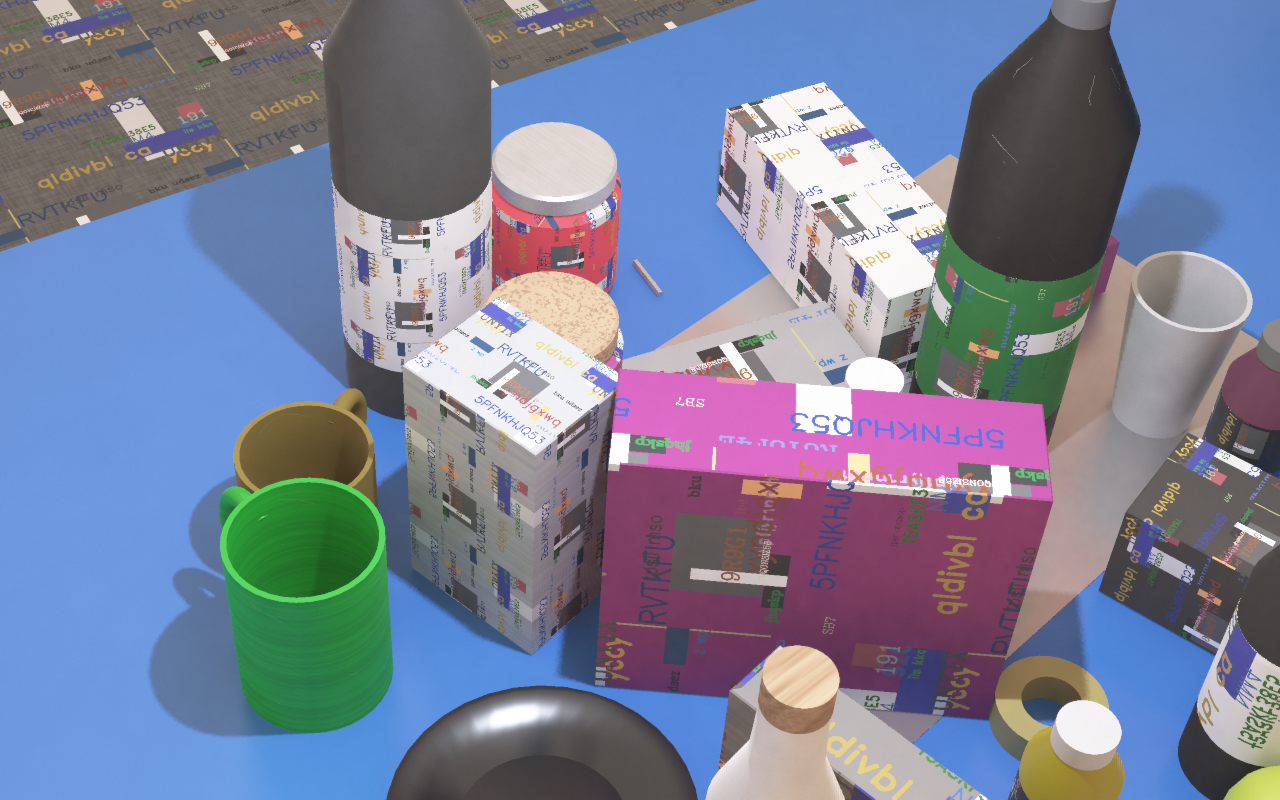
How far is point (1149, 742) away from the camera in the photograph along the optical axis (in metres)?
1.031

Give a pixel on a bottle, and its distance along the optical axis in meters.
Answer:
(1030, 215), 1.015 meters

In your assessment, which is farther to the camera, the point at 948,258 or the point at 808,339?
the point at 808,339

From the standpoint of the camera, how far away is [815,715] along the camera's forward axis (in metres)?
0.757

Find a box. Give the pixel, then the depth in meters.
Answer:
(509, 471), 0.960 meters

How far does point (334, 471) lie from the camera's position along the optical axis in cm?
109.8

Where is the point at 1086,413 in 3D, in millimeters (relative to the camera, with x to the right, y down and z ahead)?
(272, 8, 1198)

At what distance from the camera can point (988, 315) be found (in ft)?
3.510

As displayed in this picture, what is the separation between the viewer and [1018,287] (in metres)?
1.050

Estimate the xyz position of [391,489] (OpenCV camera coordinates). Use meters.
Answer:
(-0.142, 0.051, 1.126)

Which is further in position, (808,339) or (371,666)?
(808,339)

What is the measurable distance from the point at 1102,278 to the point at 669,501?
0.456 meters

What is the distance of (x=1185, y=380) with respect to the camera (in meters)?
1.143

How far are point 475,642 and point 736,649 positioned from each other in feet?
0.476

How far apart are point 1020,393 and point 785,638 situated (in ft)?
0.713

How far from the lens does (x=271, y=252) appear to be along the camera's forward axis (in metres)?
1.262

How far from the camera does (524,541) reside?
987mm

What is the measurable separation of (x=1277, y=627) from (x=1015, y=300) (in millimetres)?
235

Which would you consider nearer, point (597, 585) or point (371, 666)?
point (371, 666)
